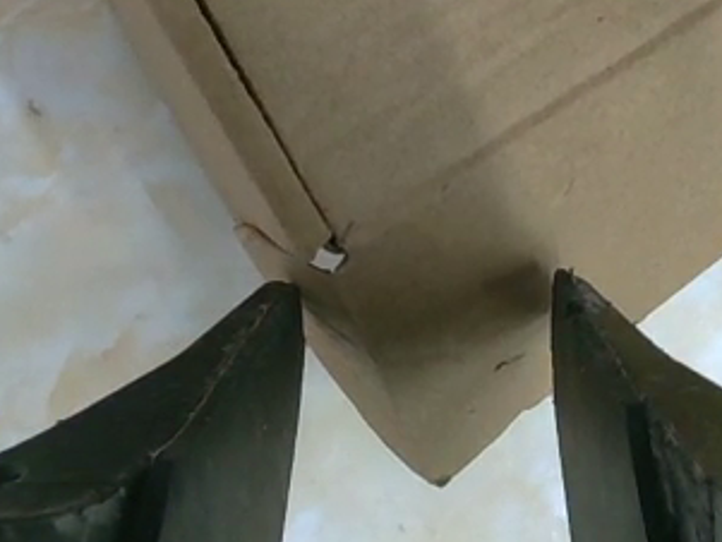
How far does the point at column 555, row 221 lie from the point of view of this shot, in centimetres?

It's about 14.6cm away.

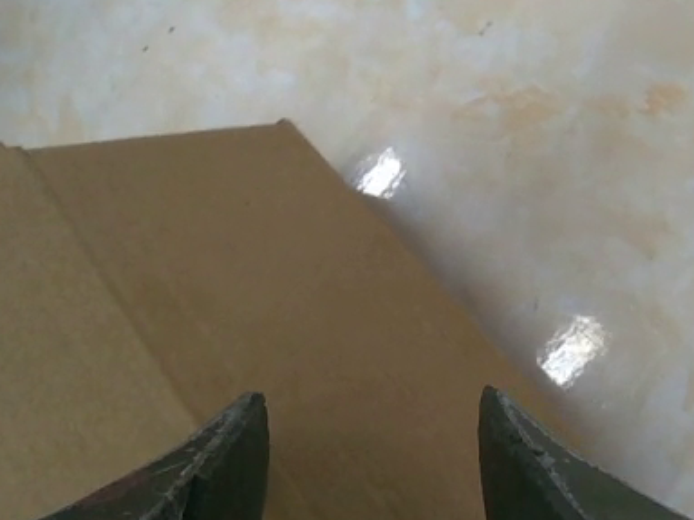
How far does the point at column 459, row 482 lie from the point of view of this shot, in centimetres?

It's about 17.8cm away.

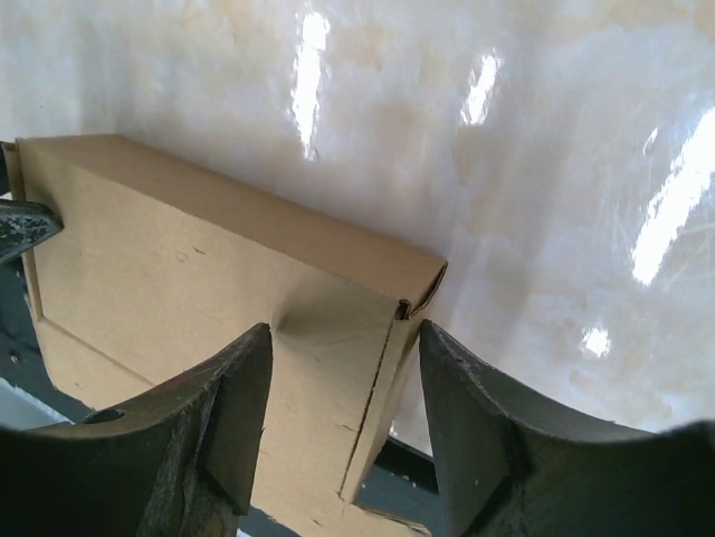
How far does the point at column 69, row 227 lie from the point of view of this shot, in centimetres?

It's about 18.2cm away.

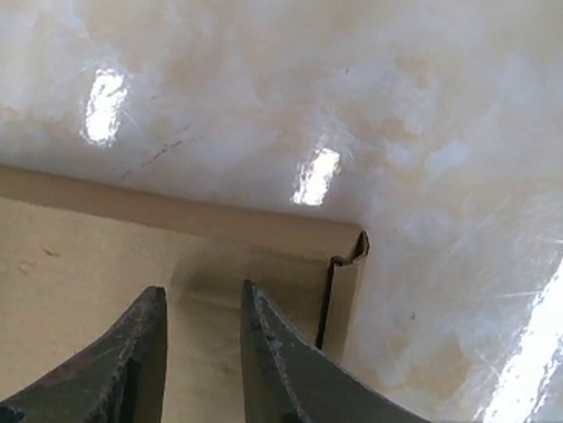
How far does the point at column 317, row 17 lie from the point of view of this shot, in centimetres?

It's about 19.0cm away.

